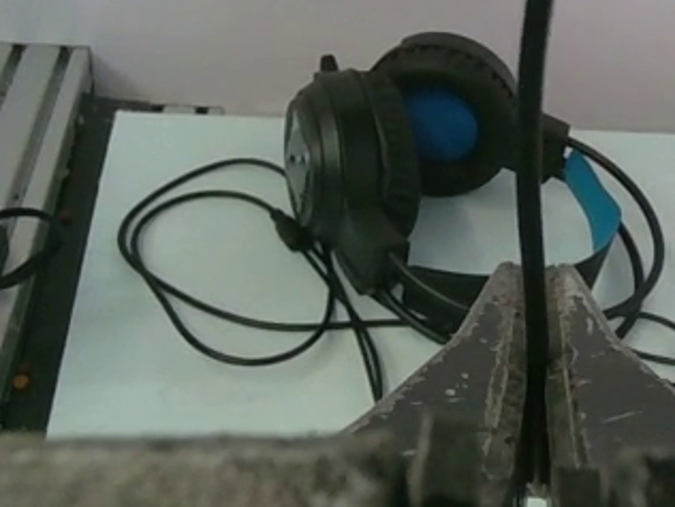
pixel <654, 150> z distance from camera: 65.6 centimetres
the bulkier black headphones at <400, 142> range from camera: 48.0 centimetres
pixel <295, 82> behind pixel <317, 309> (depth): 21.5 centimetres
measured depth of pixel <174, 461>: 3.8 centimetres
pixel <253, 20> observed depth: 68.7 centimetres
depth of pixel <33, 347>: 47.9 centimetres
range to pixel <37, 22>: 68.4 centimetres
